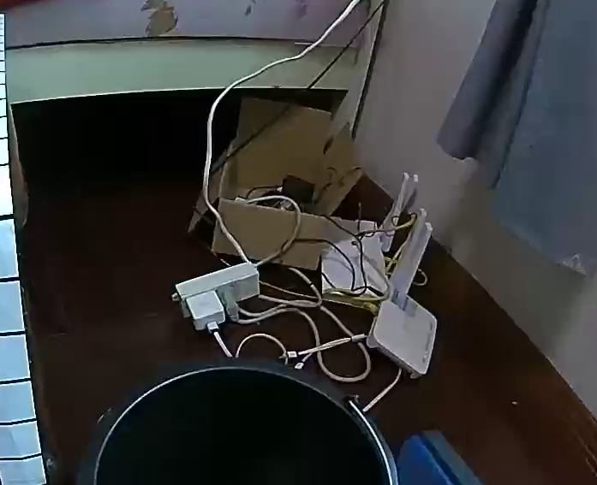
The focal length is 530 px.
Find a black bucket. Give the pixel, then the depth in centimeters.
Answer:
(368, 463), 40.5 centimeters

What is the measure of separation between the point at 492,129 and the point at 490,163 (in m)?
0.048

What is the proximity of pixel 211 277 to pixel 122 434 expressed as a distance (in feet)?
1.452

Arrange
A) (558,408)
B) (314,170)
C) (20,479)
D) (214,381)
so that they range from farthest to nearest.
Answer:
(314,170)
(558,408)
(214,381)
(20,479)

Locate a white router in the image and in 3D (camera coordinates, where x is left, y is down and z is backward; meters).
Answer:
[402, 330], at (-0.172, 0.138, -0.831)

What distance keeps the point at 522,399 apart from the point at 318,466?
0.505 m

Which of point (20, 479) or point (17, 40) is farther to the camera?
point (17, 40)

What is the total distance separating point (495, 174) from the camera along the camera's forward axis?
695mm

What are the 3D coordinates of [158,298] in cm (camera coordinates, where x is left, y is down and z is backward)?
(22.6, 9.0, -82.7)

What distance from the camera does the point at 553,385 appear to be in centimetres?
77.7

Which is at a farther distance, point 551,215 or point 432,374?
point 432,374

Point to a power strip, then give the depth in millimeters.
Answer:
(218, 292), 797 millimeters

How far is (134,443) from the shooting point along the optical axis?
404mm

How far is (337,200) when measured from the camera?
926mm

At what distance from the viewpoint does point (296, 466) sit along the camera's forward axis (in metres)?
0.482

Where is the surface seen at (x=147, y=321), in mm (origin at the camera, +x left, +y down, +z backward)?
(231, 122, -781)

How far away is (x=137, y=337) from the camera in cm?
74.7

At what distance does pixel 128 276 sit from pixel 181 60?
0.385m

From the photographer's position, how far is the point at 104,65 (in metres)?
0.785

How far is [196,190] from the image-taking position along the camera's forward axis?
1.111 metres
